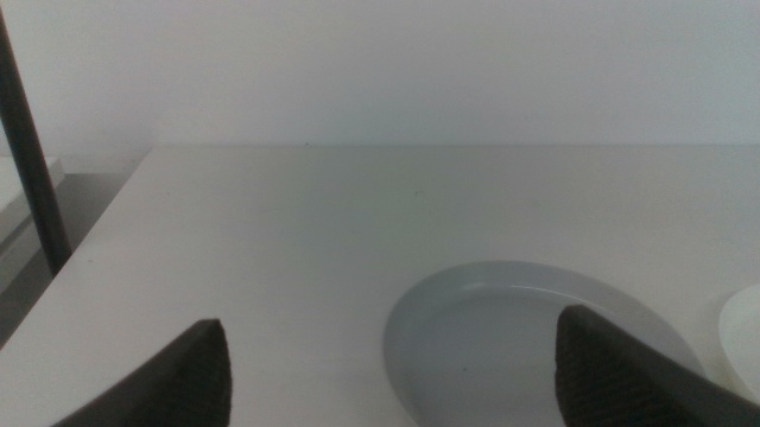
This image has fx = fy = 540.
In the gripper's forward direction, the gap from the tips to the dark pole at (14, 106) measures 0.264 m.
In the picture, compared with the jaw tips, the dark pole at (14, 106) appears higher.
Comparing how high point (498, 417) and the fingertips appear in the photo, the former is lower.
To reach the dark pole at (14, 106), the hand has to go left.
